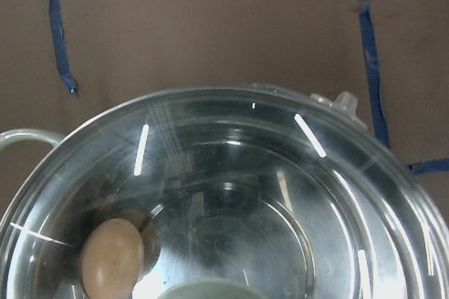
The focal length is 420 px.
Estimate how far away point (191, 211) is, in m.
0.306
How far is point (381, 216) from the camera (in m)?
0.222
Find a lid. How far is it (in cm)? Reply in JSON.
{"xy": [254, 186], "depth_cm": 29.5}
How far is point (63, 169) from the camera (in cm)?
22.5
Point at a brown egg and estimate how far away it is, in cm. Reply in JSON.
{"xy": [112, 254], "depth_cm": 27.6}
